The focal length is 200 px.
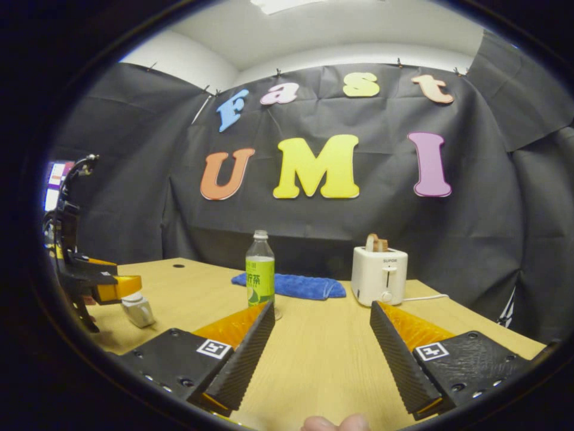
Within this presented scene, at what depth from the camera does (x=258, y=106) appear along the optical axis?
100.0cm

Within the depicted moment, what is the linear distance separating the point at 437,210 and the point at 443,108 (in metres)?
0.582

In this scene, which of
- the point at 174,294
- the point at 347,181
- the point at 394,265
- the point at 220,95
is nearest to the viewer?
the point at 394,265

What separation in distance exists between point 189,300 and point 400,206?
738mm

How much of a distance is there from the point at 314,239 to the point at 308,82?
3.419 feet

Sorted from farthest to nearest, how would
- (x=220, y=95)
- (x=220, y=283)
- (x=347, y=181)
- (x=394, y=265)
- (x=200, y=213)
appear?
(x=220, y=95)
(x=200, y=213)
(x=347, y=181)
(x=220, y=283)
(x=394, y=265)

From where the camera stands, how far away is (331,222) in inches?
26.87

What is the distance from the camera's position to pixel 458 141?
1.543ft

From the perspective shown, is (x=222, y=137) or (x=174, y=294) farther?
(x=222, y=137)

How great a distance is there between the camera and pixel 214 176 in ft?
3.164

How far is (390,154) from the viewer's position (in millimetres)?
619

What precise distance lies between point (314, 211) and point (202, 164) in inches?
29.86

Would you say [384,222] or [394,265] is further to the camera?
[384,222]

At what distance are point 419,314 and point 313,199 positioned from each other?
573 mm

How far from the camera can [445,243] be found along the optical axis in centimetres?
48.5

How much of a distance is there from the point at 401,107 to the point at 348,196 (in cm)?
56.0

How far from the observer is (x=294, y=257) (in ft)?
2.381

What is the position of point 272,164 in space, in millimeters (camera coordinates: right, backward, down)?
(-73, -843, -258)

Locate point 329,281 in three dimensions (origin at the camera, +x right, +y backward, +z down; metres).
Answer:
(0.142, -0.620, 0.260)

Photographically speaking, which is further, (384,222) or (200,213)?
(200,213)

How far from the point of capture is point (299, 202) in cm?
74.9

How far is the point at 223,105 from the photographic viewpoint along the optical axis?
116.5 centimetres

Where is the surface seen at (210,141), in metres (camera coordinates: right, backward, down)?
(-0.513, -1.081, -0.528)
